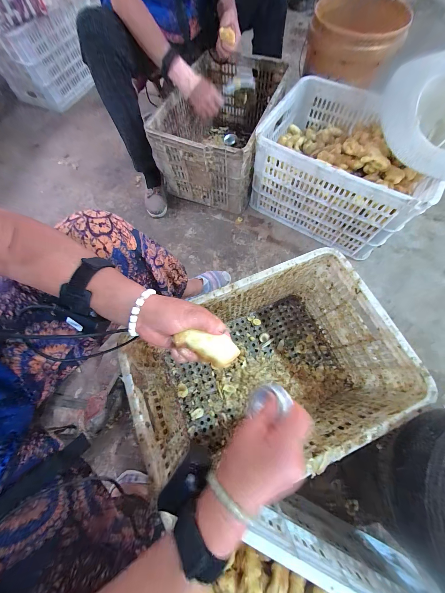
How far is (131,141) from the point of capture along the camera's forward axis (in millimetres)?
723

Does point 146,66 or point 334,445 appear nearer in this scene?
point 334,445

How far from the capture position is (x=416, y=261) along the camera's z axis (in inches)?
31.12

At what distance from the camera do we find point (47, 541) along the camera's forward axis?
0.26m

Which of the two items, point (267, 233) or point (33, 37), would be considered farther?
point (33, 37)

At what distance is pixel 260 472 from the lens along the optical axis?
8.06 inches

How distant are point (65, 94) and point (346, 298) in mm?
1619

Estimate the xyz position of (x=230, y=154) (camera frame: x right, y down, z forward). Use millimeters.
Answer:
(25, -427, 637)

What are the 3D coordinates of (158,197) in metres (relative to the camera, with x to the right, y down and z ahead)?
(-0.256, -0.396, 0.844)

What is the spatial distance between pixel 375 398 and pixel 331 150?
713 mm

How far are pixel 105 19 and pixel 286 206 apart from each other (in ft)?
2.21

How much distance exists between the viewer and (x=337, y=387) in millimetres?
617

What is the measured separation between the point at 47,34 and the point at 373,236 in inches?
63.77

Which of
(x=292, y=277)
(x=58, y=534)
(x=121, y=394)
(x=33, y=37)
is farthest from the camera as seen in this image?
(x=33, y=37)

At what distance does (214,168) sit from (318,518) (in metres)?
0.99

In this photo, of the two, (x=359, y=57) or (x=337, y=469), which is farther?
(x=359, y=57)

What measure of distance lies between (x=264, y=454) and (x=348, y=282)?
40.8 cm

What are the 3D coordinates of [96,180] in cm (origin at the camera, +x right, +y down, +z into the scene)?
(-58.4, -53.8, 98.1)

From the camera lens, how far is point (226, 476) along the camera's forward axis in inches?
8.21

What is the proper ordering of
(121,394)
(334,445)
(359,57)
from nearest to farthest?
(334,445), (121,394), (359,57)

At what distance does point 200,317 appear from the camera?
0.873 feet

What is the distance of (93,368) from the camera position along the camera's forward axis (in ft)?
2.25

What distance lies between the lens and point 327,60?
72.7 cm
